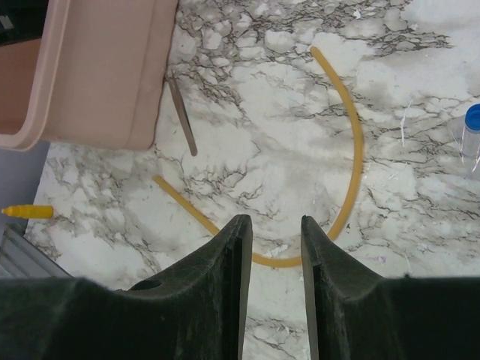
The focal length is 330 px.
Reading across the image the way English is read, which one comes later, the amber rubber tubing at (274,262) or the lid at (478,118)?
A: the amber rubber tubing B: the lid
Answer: B
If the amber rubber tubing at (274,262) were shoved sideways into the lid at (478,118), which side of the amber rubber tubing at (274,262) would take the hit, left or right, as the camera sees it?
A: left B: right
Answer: B
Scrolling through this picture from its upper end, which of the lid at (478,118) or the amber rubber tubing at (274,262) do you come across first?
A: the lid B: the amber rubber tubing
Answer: A
